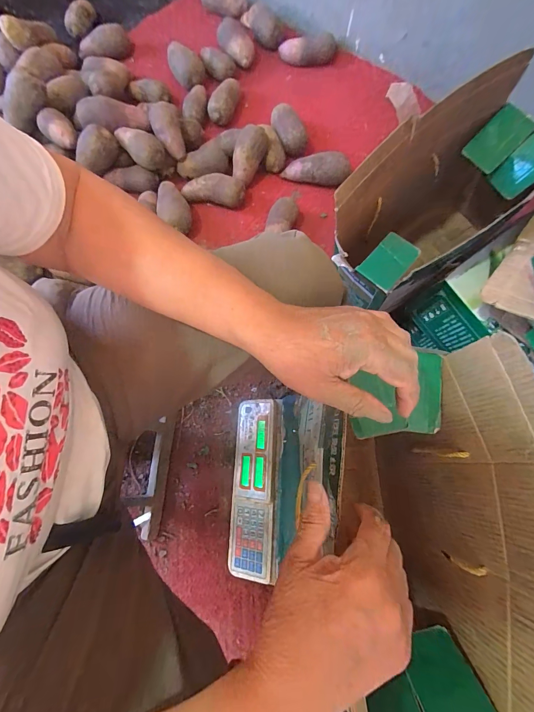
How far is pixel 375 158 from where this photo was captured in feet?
1.538

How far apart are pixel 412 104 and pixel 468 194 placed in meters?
0.348

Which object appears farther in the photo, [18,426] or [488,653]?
[488,653]

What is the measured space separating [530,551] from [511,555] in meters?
0.027

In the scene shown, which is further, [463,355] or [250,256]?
[463,355]

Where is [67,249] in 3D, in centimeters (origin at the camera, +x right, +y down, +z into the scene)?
(-16.7, -8.9, 27.2)

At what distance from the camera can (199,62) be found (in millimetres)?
861

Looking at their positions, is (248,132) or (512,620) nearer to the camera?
(512,620)

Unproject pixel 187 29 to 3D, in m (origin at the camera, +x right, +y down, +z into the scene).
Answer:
(-0.248, -1.011, 1.010)

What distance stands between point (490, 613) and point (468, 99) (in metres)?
0.655

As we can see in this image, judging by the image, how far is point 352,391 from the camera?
23.2cm

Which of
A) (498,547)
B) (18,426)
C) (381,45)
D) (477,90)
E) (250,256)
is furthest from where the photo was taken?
(381,45)

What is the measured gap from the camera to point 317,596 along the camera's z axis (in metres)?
0.197

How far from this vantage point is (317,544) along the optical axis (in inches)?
8.69

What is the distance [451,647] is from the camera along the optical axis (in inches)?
27.98

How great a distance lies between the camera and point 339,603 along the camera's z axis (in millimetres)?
192

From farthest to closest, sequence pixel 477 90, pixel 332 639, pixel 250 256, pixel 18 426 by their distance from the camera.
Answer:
pixel 477 90 → pixel 250 256 → pixel 18 426 → pixel 332 639

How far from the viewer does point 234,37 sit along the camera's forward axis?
3.065 feet

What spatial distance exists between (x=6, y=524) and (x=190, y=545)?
0.498 m

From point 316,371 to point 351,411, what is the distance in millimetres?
40

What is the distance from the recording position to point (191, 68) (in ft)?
2.884

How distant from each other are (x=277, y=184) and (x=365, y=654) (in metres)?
0.921

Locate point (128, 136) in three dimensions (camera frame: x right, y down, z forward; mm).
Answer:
(-321, -511, 758)
